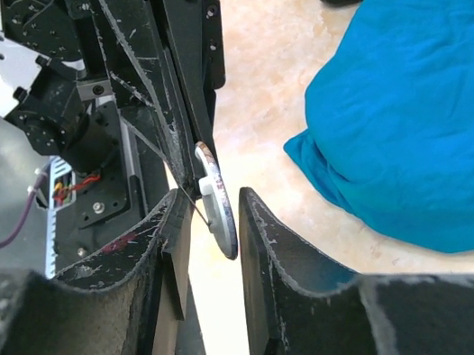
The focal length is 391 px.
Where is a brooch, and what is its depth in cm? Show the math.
Position in the image: (219, 218)
Edges: (199, 142), (229, 259)
Apparent size = sqrt((229 - 199)^2 + (259 - 142)^2) = 121 px
Actual size ≈ 4.2 cm
Distance = focal length * actual size / apparent size = 391 * 4.2 / 121 = 13.6 cm
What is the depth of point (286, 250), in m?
0.085
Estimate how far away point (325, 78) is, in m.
0.418
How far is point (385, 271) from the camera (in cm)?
31.7
